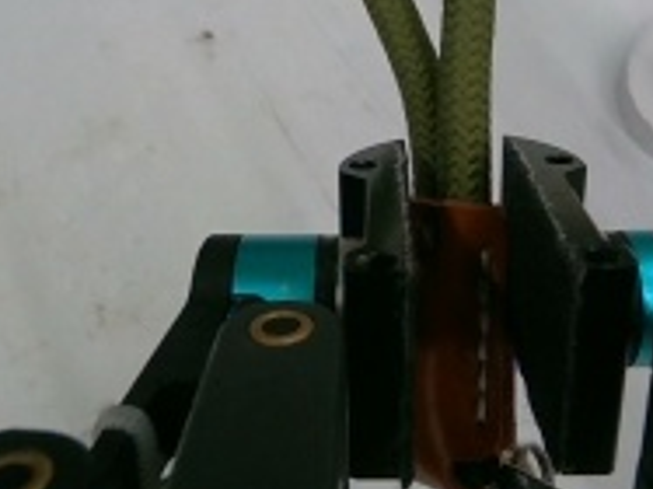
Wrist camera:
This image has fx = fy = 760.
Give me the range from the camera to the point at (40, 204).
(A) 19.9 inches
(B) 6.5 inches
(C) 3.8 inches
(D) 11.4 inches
D
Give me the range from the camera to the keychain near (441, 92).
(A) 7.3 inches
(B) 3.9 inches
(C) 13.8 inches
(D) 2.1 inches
B
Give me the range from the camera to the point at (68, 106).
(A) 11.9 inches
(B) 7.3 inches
A
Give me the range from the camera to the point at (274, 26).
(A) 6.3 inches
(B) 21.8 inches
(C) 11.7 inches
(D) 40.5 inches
C
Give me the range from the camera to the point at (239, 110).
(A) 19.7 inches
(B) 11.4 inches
B
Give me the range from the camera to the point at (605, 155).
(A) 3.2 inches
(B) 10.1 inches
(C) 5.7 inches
B
